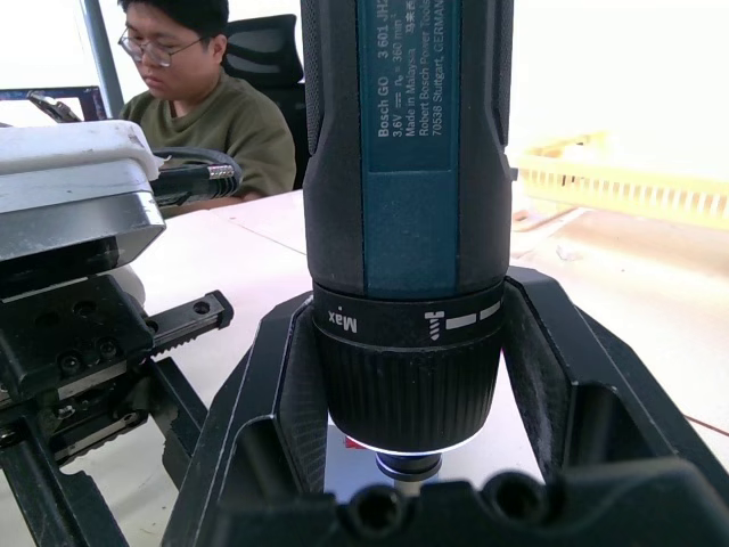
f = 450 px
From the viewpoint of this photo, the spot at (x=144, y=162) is 9.3 centimeters away.
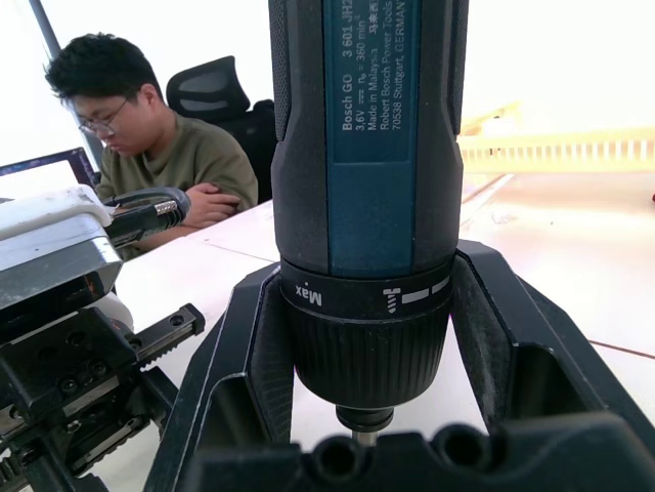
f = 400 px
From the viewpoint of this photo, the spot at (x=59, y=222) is 10.0 centimeters away.
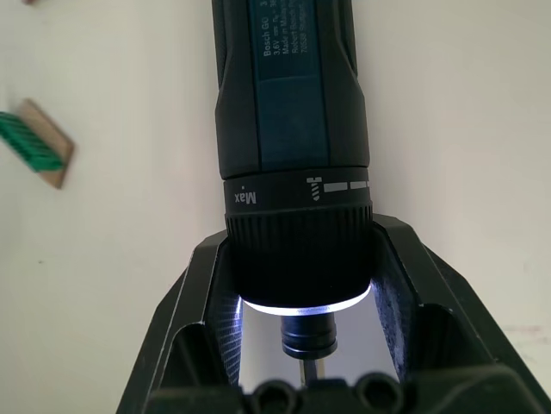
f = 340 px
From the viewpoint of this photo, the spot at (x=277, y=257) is 8.2 centimeters away.
